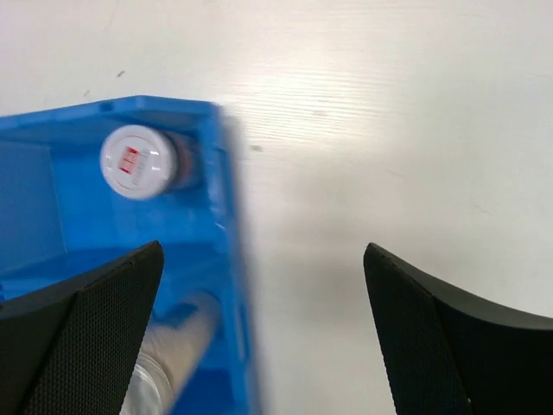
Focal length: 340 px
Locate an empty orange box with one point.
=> no empty orange box in this image
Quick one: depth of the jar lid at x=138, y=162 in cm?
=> 27.8
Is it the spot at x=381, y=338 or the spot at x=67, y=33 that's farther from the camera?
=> spot at x=67, y=33
